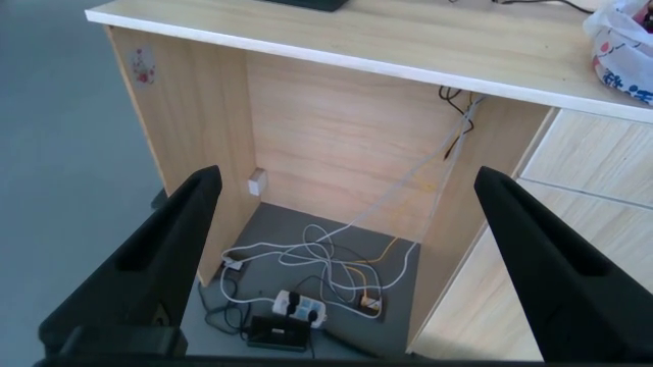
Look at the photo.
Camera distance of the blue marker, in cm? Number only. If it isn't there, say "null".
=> null
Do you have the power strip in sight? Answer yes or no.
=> Yes.
